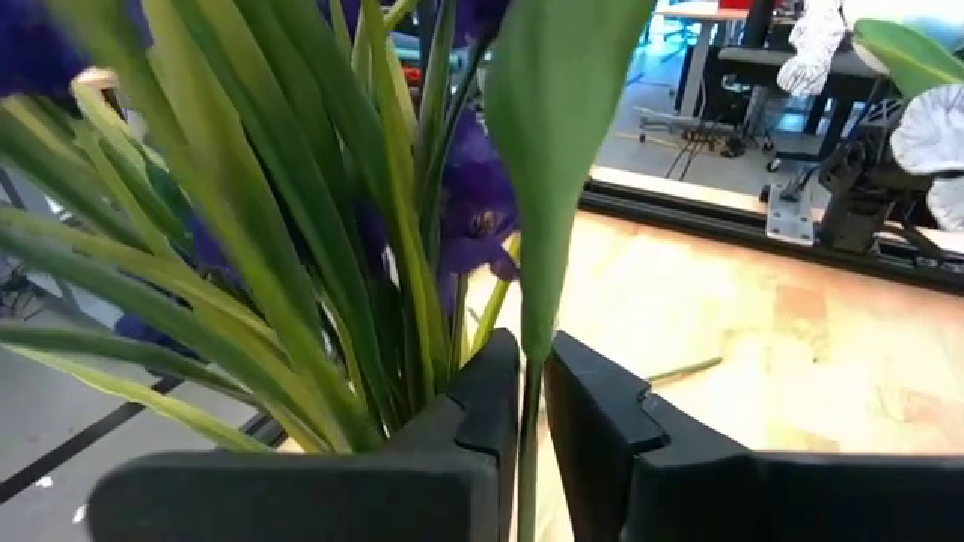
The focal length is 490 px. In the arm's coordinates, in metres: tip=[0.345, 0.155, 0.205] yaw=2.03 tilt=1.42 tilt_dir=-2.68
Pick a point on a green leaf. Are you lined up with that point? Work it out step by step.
Green leaf: pixel (922, 65)
Where the gripper would land if lowered vertically: below the picture
Offset right in the picture ≈ 0.122 m
Offset up in the picture ≈ 0.073 m
Picture right, in the arm's axes = (cos(yaw), sin(yaw)) = (cos(2.03), sin(2.03)) = (-0.443, 0.896)
Picture up, in the arm's axes = (-sin(yaw), cos(yaw)) = (-0.896, -0.443)
Move = offset right * picture right + offset up * picture up = 0.122 * (-0.443, 0.896) + 0.073 * (-0.896, -0.443) = (-0.119, 0.077) m
New position = tip + move = (0.345, 0.155) + (-0.119, 0.077) = (0.226, 0.232) m
Distance to move = sqrt((-0.119)^2 + 0.077^2) = 0.142 m
Lined up (within 0.02 m)? 0.142 >= 0.02, so no
